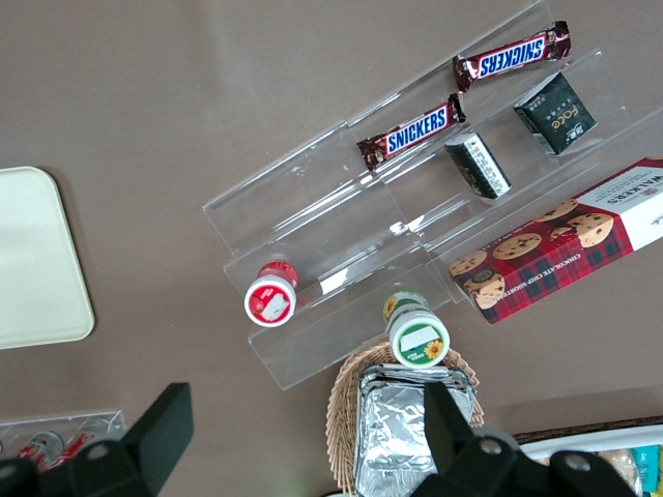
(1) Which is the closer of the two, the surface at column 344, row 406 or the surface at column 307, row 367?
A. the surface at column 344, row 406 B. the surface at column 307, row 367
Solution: B
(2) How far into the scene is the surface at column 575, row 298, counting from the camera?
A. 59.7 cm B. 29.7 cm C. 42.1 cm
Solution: A
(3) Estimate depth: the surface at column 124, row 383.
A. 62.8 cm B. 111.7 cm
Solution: A
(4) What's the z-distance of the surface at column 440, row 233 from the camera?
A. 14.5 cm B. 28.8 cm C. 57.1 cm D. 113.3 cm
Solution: C
